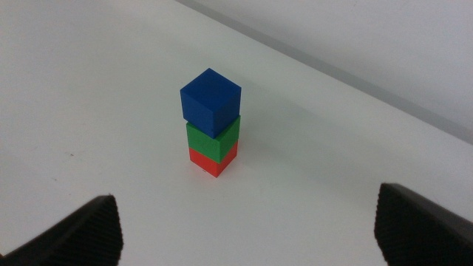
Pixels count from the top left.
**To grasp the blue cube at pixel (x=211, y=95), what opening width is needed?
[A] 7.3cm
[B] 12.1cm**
[A]

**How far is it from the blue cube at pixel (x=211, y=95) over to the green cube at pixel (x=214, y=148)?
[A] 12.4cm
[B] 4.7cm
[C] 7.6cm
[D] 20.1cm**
[C]

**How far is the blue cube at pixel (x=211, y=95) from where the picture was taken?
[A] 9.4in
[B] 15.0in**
[B]

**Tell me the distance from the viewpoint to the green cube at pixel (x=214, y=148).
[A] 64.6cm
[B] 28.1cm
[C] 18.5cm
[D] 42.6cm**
[D]

